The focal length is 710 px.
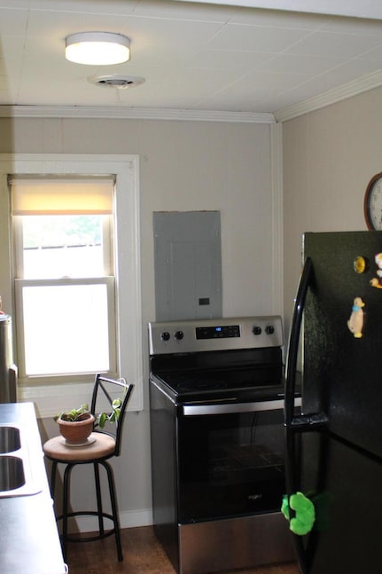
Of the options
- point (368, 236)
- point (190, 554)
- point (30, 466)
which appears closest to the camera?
point (368, 236)

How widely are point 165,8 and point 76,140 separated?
5.81ft

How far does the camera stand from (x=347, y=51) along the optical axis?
8.71ft

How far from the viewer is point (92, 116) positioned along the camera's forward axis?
3.77 m

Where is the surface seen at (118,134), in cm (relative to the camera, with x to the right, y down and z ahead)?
(-40, -83, 384)

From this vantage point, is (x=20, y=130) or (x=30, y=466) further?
(x=20, y=130)

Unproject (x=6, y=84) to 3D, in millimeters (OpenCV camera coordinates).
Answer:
(-817, -895, 3128)

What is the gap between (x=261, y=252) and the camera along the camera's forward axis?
410 cm

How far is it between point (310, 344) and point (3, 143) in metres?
2.28

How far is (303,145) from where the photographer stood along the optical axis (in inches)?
149

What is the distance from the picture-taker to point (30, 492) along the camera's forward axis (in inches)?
85.7

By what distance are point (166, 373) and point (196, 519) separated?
812 mm

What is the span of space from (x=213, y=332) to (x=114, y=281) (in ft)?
2.03

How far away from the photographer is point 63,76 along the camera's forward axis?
2.98 meters

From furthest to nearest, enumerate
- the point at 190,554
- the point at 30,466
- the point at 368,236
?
the point at 190,554, the point at 30,466, the point at 368,236

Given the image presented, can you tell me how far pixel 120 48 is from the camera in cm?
241

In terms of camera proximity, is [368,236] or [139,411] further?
[139,411]

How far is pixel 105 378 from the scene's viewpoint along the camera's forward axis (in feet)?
12.3

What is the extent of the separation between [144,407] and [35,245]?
1078 mm

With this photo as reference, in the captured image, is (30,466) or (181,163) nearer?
(30,466)

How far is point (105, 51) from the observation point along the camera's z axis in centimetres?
244

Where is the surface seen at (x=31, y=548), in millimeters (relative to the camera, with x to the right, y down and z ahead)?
(-401, 658, 1764)

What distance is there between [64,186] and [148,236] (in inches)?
20.8
